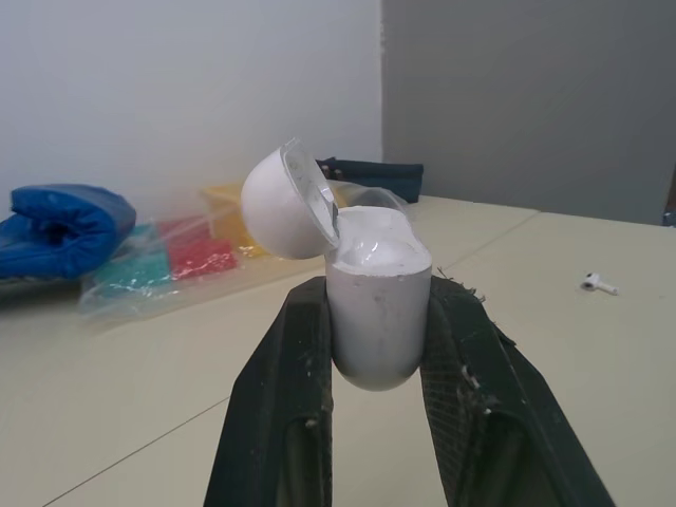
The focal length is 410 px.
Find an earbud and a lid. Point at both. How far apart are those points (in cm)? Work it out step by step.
Earbud: at (593, 282), depth ≈ 38.8 cm
Lid: at (289, 210), depth ≈ 7.1 cm
Offset across the image ≈ 25.4 cm
Depth offset = 38.8 - 7.1 = 31.7 cm
Straight-line distance = sqrt(offset across the image^2 + depth offset^2) = sqrt(25.4^2 + 31.7^2) = 40.6 cm
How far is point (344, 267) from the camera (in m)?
0.076
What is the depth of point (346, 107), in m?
0.875
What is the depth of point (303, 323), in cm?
7.3
